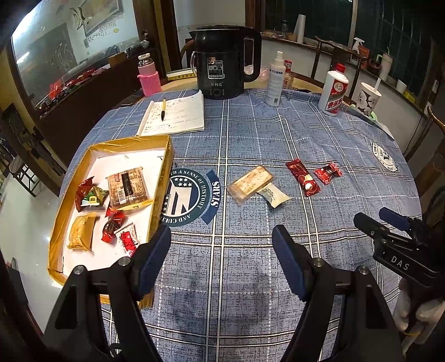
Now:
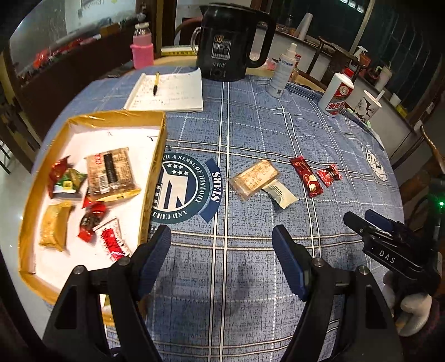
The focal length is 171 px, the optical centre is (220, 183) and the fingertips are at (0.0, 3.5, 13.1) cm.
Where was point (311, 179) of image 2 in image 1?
[307, 178]
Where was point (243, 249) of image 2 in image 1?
[239, 246]
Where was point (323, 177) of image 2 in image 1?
[320, 176]
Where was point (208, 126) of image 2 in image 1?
[209, 142]
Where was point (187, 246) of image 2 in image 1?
[189, 244]
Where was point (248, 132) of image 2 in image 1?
[245, 143]
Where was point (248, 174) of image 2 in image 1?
[243, 180]
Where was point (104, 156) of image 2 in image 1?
[122, 175]
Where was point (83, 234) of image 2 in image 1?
[105, 237]
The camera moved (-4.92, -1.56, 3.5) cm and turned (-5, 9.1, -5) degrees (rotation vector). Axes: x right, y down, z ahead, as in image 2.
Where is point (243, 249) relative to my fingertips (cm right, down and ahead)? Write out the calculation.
In image 1: (239, 246)
Lens distortion: small
Corrected for the turn = (239, 246) rotated by (5, -9.1, 5) degrees = (207, 230)
Disparity in x = 207 - 243 = -36 px
Pixels from centre = 207 - 220 = -13 px
Depth = (focal length * move right - pixels from centre * move ahead) / disparity = (171 * (-4.92) - (-13) * 3.5) / (-36) = (-841.32 - (-45.5)) / (-36) = -795.82 / (-36) = 22.1 cm
Right of the camera: about 3.1 cm
Down from the camera: about 9.0 cm
Offset = (right, down, depth) - fingertips = (3.1, 9.0, 22.1) - (0.0, 3.5, 13.1) = (3.1, 5.5, 9.0) cm
Is that point where the fingertips would close? no
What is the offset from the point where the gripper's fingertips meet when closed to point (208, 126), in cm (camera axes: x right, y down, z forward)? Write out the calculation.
In image 1: (209, 142)
Lens distortion: small
Corrected for the turn = (209, 142) rotated by (5, -9.1, 5) degrees = (185, 123)
Disparity in x = 185 - 208 = -23 px
Pixels from centre = 185 - 220 = -35 px
Depth = (focal length * move right - pixels from centre * move ahead) / disparity = (171 * (-4.92) - (-35) * 3.5) / (-23) = (-841.32 - (-122.5)) / (-23) = -718.82 / (-23) = 31.3 cm
Right of the camera: about -2.4 cm
Down from the camera: about -10.9 cm
Offset = (right, down, depth) - fingertips = (-2.4, -10.9, 31.3) - (0.0, 3.5, 13.1) = (-2.4, -14.4, 18.2) cm
Is that point where the fingertips would close? no
